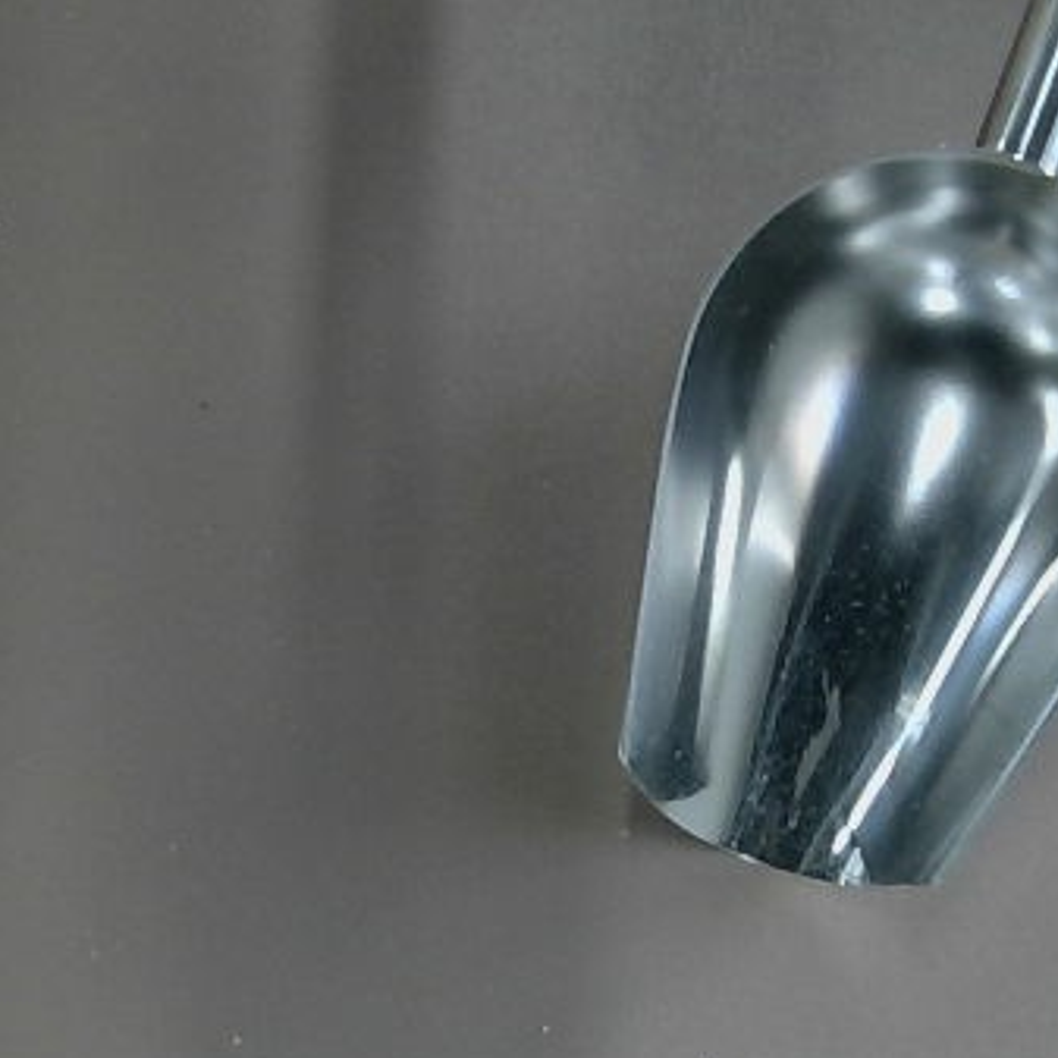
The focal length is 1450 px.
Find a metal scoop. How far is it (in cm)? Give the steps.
Position in the image: (933, 409)
Edge pixels: (824, 876), (1029, 5)
Apparent size = sqrt((1029 - 824)**2 + (876 - 5)**2) = 895 px
Physical size ~ 18.6 cm
Depth = focal length * physical size / apparent size = 1450 * 18.6 / 895 = 30.1 cm
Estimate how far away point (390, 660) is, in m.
0.316
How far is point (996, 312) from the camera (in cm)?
28.2
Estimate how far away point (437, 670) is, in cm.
31.5
